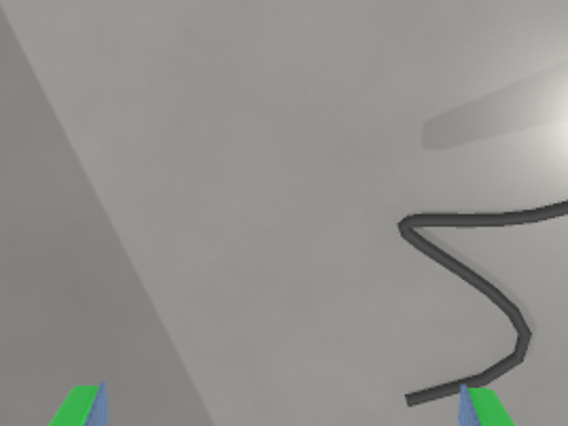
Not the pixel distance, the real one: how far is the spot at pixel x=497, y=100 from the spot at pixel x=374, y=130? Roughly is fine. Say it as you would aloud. four centimetres
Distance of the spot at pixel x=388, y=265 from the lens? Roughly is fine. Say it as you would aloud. twenty-five centimetres
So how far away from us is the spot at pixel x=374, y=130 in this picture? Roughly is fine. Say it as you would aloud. twenty-three centimetres
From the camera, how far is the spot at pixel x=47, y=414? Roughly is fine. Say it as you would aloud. twenty-seven centimetres
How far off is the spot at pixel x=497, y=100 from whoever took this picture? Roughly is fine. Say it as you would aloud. twenty-three centimetres
